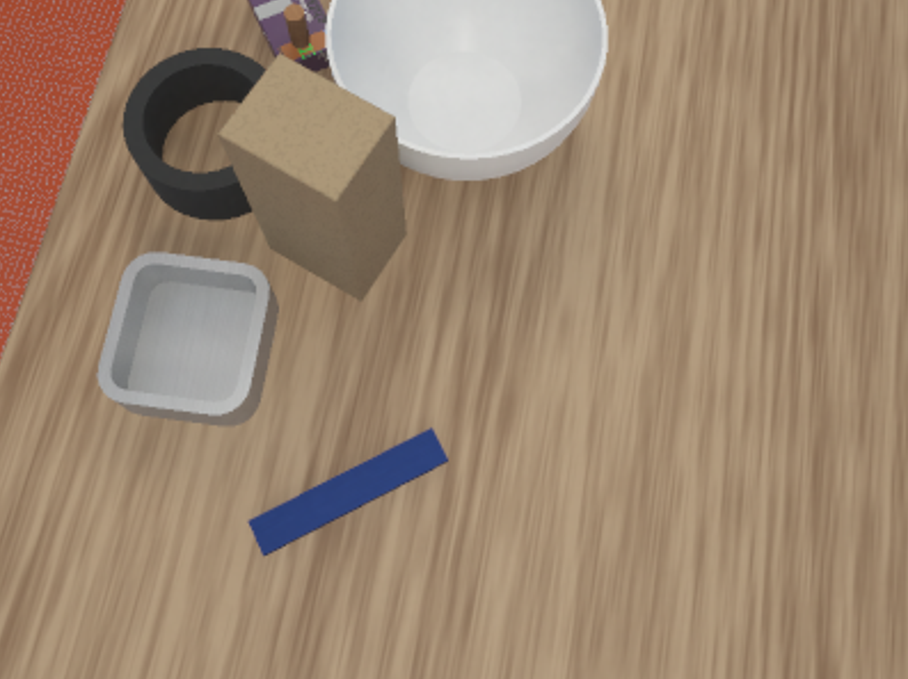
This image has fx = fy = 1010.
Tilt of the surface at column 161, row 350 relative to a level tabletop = 0 deg
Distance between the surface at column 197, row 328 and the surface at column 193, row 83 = 162 mm
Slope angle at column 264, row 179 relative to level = 90 deg
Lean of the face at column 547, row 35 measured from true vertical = 37 deg
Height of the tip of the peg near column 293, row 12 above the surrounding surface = 33 mm
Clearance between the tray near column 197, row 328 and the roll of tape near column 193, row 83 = 38 mm
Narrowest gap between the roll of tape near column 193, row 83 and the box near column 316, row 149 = 18 mm
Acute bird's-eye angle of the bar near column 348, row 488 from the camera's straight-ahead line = 61 deg
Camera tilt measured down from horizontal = 74 deg
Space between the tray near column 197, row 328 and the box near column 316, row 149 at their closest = 23 mm
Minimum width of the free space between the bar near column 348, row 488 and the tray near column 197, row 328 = 56 mm
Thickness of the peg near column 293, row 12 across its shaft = 13 mm
